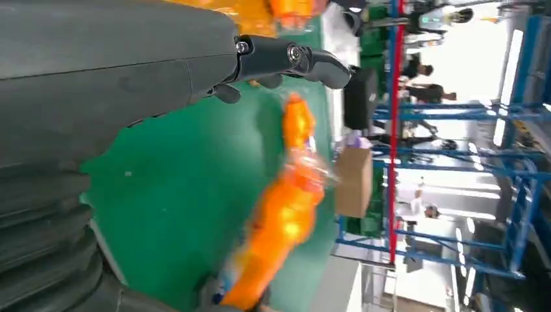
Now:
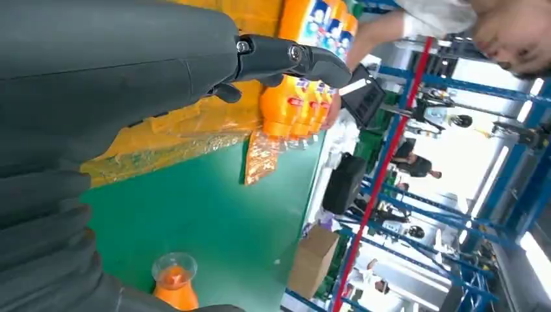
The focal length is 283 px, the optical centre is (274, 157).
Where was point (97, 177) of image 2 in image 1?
hidden
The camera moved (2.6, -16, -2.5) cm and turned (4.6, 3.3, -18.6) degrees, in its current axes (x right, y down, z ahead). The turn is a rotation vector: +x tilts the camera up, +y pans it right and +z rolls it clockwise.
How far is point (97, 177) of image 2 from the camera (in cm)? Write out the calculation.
Match in image 1: hidden, so can't triangulate
Estimated depth ≈ 29.1 cm
